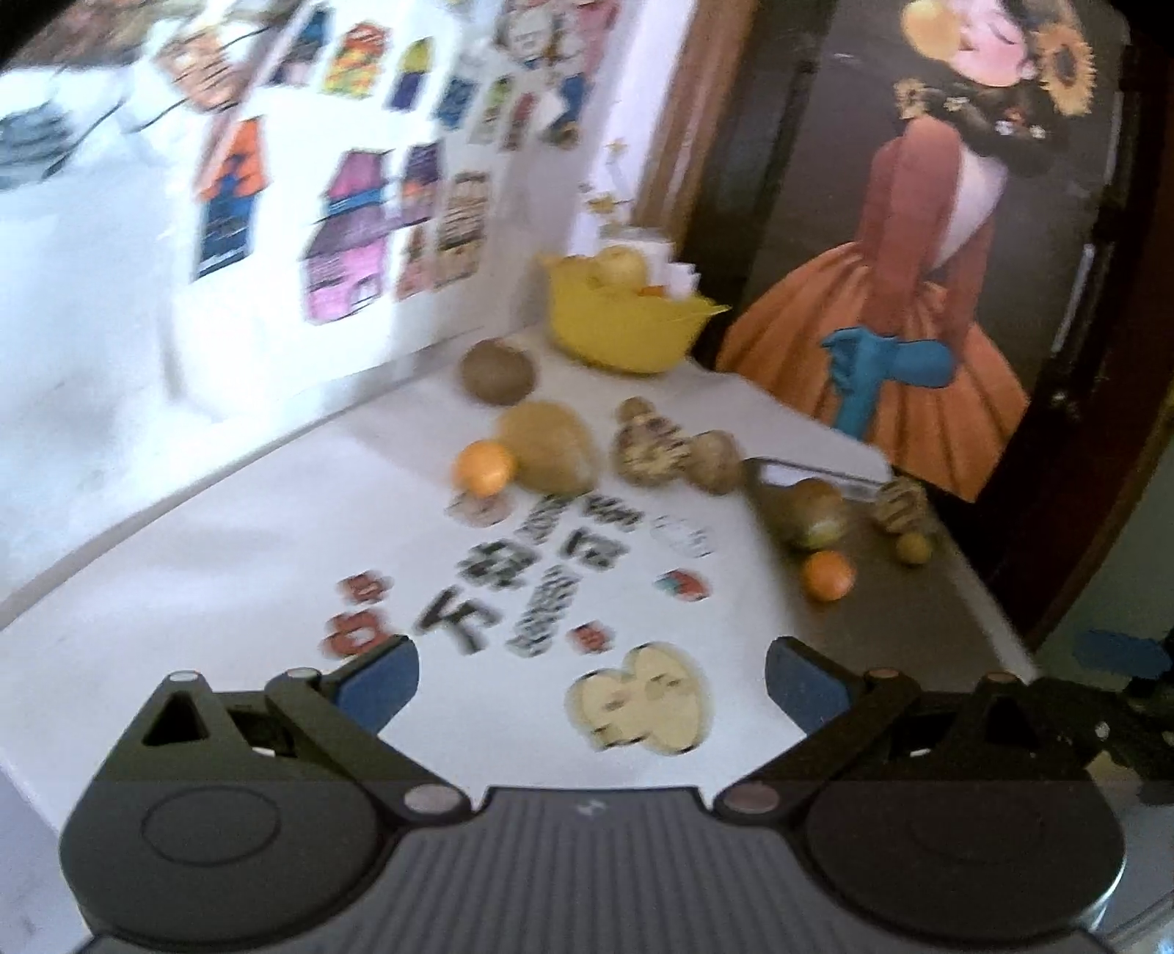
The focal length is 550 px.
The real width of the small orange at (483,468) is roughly four centimetres.
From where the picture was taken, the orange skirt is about eighty-six centimetres away.
